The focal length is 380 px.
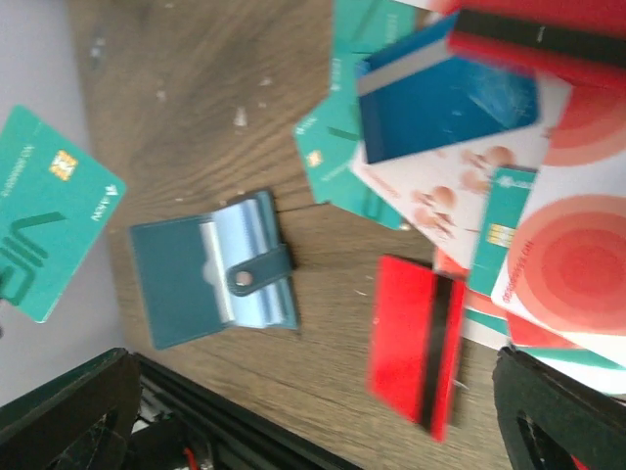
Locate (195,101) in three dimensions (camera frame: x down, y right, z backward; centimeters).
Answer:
(-12.4, -10.8, -35.3)

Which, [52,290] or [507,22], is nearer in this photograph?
[507,22]

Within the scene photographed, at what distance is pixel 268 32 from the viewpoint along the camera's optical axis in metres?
0.26

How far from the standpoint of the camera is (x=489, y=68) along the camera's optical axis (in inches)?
5.95

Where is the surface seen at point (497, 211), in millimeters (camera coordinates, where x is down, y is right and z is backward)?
(-9, 77, -156)

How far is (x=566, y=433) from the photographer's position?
2.71 inches

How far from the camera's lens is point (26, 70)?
2.206 ft

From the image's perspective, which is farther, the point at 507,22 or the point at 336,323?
the point at 336,323

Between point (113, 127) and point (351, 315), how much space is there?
1.609 ft

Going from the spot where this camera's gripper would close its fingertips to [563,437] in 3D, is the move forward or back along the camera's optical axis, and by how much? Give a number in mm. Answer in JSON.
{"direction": "back", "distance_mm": 26}

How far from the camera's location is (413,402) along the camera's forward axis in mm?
210

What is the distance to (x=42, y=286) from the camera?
17.1 centimetres

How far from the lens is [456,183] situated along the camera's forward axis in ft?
0.56

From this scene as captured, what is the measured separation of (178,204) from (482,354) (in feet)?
1.11

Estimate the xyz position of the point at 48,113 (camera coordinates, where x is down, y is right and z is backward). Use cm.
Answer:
(-22.2, -47.9, -68.8)

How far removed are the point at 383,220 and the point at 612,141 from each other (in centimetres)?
10.5

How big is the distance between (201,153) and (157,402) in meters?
0.40

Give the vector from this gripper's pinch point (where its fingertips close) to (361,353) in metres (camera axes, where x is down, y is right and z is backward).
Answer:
(0.040, 0.030, -0.142)

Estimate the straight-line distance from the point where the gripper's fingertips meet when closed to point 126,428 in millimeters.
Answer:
47

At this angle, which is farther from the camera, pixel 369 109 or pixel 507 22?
pixel 369 109

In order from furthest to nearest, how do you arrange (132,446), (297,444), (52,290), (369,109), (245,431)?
(132,446) > (245,431) > (297,444) > (369,109) > (52,290)

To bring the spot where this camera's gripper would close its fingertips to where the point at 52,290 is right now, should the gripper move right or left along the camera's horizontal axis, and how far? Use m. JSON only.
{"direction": "left", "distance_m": 0.119}

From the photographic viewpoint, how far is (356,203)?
0.22 metres

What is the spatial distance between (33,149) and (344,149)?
0.15 metres

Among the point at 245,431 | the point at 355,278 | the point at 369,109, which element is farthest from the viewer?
the point at 245,431

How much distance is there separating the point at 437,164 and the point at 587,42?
69mm

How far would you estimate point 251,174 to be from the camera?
0.30 metres
